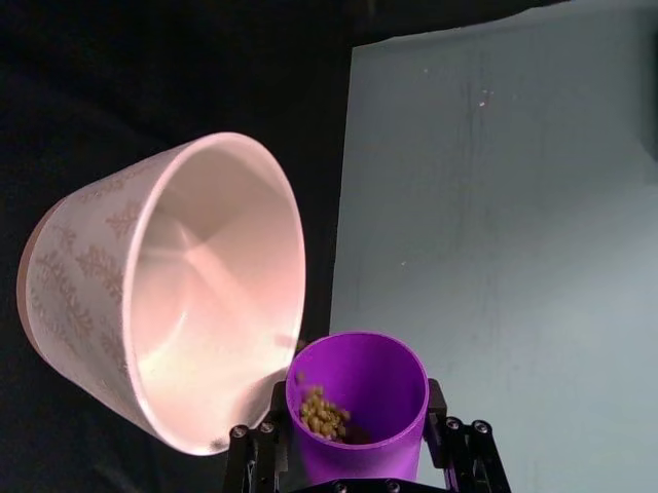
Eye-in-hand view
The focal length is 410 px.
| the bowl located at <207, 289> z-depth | 9.5 inches |
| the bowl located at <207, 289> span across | 5.3 inches |
